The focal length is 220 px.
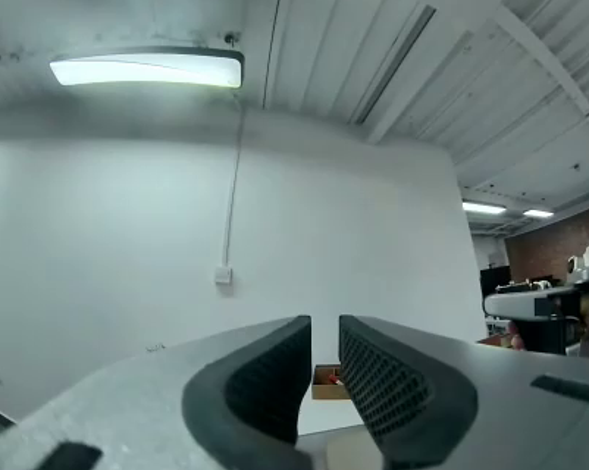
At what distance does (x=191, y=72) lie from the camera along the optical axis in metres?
0.925

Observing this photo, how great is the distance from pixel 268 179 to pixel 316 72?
2.739ft

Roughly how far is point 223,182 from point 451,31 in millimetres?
1651

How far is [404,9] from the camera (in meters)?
0.761

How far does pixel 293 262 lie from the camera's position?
134.3 cm

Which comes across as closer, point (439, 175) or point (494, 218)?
point (439, 175)

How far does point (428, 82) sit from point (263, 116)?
4.346ft

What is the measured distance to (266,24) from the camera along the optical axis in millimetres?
954

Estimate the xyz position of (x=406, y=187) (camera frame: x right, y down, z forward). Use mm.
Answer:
(917, -385, 1643)

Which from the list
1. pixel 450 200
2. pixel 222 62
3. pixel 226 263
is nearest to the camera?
pixel 222 62

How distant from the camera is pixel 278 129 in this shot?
1.590 meters

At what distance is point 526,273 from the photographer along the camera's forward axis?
368.1 centimetres

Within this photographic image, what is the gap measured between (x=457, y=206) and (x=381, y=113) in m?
1.115

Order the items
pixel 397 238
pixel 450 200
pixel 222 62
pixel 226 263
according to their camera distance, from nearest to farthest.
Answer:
1. pixel 222 62
2. pixel 226 263
3. pixel 397 238
4. pixel 450 200

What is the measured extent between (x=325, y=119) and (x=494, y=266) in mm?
5800

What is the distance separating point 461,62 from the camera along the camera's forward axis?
100.1 cm

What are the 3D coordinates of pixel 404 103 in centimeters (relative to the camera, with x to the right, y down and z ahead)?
(74.8, -90.8, 124.2)

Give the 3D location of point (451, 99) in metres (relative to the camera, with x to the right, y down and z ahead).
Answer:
(1.284, -1.117, 1.338)

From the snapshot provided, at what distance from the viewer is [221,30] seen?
38.73 inches

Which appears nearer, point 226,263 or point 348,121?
point 226,263

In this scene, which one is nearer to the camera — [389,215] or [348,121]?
[389,215]

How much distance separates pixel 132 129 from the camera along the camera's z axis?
1395mm

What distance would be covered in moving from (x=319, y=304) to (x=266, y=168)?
95.6 centimetres
